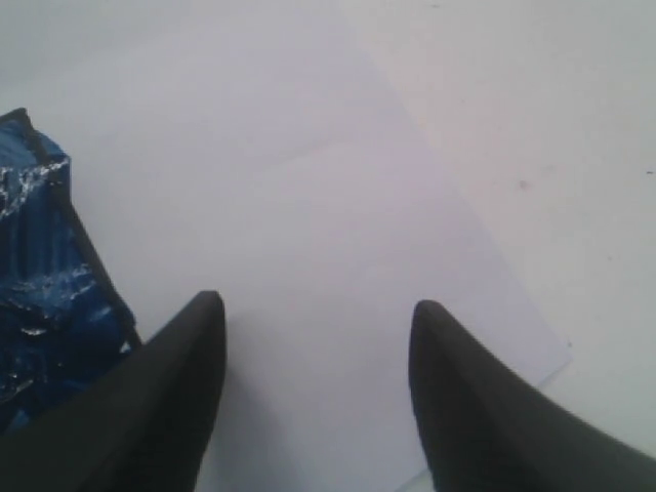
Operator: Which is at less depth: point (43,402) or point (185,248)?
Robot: Point (43,402), it seems.
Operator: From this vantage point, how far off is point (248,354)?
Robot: About 132 mm.
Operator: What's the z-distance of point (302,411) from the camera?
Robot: I'd say 129 mm.
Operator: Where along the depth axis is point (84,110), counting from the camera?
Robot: Approximately 149 mm.
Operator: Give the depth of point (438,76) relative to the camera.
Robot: About 168 mm from the camera.
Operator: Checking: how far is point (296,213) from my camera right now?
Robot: Estimated at 146 mm.
